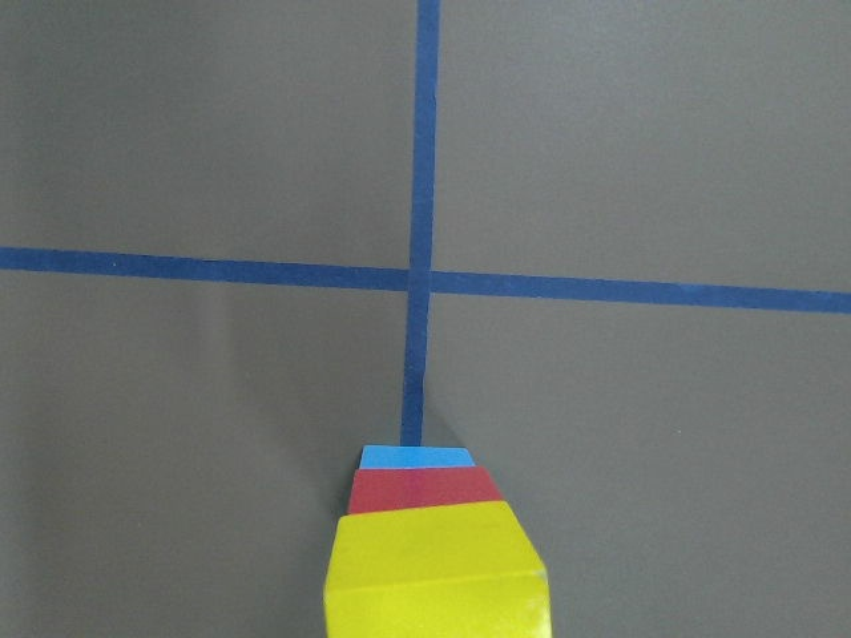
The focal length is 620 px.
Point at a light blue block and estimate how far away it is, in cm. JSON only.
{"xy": [379, 457], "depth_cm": 27.3}
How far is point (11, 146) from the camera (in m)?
0.275
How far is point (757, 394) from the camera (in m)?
0.294
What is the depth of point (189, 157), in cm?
27.9
